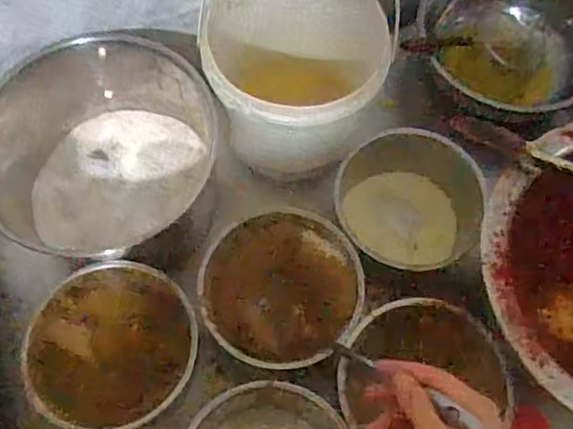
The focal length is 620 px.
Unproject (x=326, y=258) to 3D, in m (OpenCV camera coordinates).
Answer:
(0.040, 0.045, 0.618)

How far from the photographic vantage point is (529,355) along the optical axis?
498mm

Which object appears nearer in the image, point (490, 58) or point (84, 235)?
point (84, 235)

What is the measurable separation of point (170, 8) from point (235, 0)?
0.069 m

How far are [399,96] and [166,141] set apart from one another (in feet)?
0.955

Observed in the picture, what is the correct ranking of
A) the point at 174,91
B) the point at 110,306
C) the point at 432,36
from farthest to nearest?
the point at 432,36, the point at 174,91, the point at 110,306

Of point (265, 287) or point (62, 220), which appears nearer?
point (265, 287)

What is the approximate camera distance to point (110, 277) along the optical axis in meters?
0.606

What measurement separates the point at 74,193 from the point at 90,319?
6.72 inches

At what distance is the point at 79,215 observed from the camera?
2.315 feet

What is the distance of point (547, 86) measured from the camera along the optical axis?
0.760 metres

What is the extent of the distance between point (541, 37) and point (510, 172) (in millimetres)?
312

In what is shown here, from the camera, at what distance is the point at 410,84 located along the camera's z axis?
0.758 meters

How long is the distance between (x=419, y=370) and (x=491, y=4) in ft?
1.787

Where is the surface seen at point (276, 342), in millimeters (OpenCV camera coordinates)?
(-10, 130, 622)

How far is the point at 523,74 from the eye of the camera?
0.768m

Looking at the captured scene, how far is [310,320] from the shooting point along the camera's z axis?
0.621m

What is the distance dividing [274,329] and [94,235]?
0.238 meters

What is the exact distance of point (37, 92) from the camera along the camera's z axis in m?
0.643

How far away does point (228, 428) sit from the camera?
1.973 ft

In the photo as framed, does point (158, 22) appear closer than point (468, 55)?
Yes

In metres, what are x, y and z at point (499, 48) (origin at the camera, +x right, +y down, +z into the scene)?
(0.271, -0.211, 0.782)

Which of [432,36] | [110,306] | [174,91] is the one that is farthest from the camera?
[432,36]
